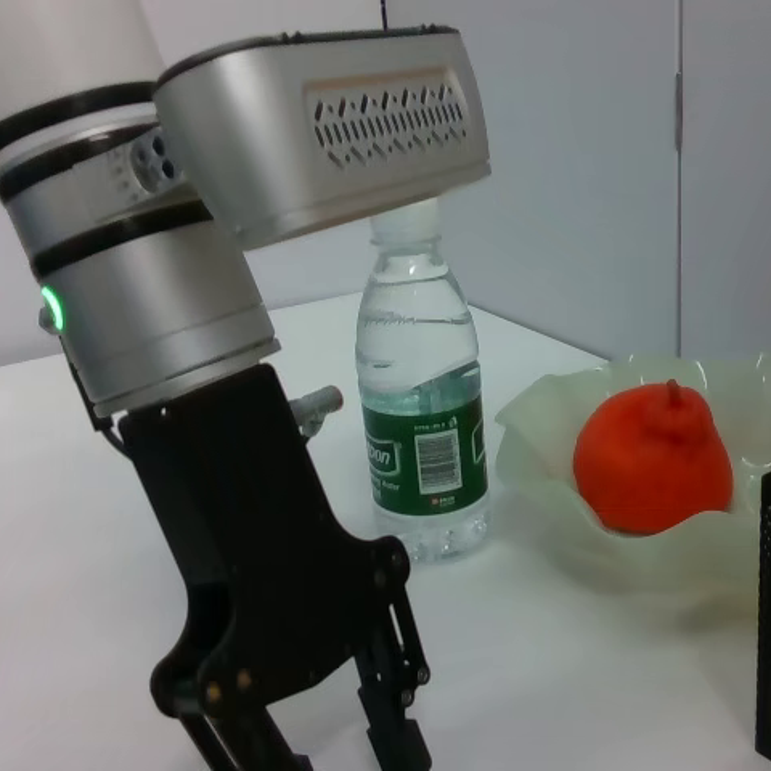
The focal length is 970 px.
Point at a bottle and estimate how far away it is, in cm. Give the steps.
Pixel: (416, 352)
Edge pixels: (360, 387), (478, 376)
Apparent span = √((478 − 360)² + (387 − 376)²) = 119 px
Physical span ≈ 5.7 cm
Depth = focal length × physical span / apparent span = 970 × 5.7 / 119 = 46.5 cm
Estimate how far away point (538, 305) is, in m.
0.823
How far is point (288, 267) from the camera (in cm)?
94.9
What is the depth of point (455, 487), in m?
0.474
